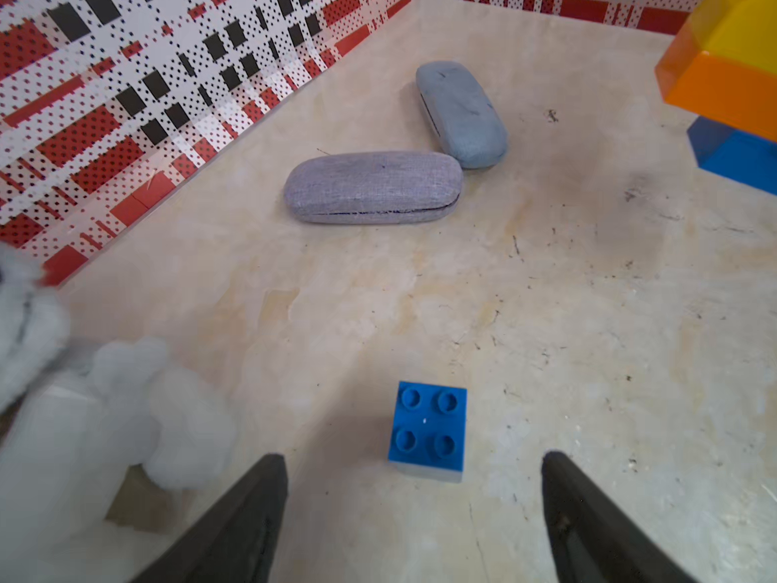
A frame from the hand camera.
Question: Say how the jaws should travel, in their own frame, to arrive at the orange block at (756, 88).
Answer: 132 millimeters right / 91 millimeters up / 83 millimeters forward.

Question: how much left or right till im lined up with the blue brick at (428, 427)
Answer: 8 millimeters right.

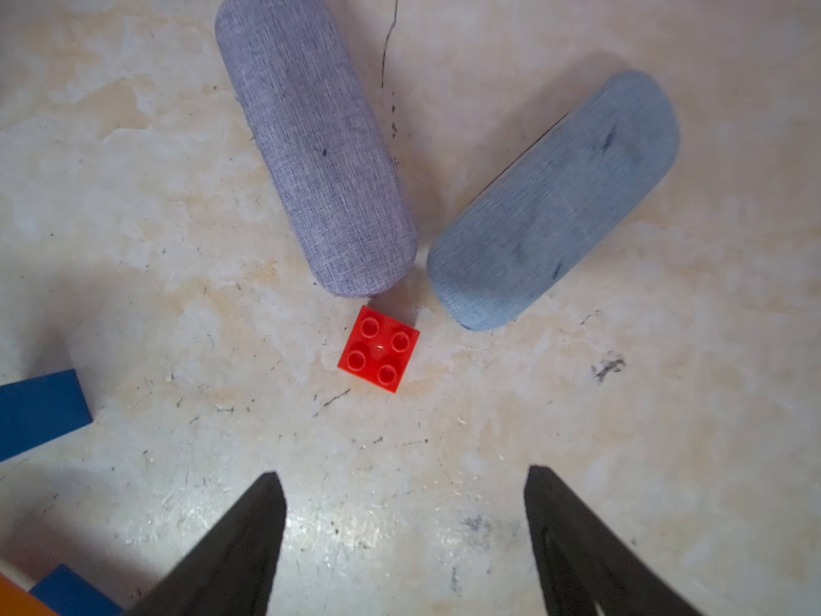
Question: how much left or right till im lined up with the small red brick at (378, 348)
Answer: 13 millimeters left.

